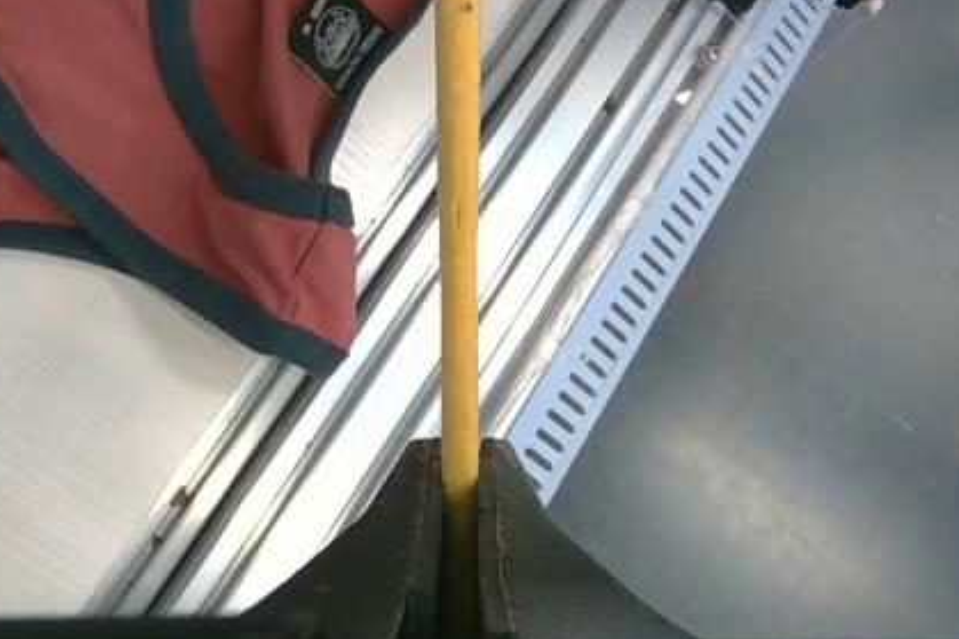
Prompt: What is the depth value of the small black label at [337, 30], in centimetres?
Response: Estimated at 38.0 centimetres.

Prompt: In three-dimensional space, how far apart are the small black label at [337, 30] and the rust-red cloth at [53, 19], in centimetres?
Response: My estimate is 11.2 centimetres.

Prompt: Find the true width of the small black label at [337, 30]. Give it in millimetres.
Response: Just about 31 millimetres.

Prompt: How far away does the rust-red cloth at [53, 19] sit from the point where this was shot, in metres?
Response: 0.338 metres from the camera.

